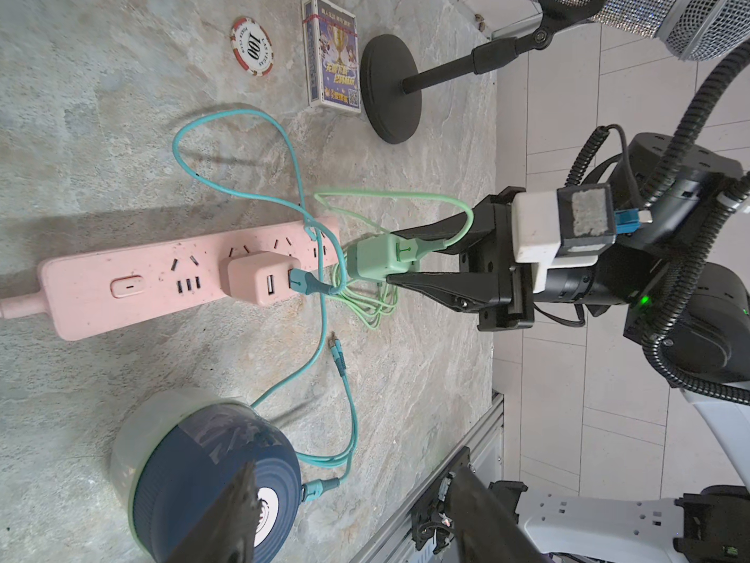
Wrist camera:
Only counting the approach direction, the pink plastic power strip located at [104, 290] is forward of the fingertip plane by 11.6 centimetres.
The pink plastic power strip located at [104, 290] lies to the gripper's left.
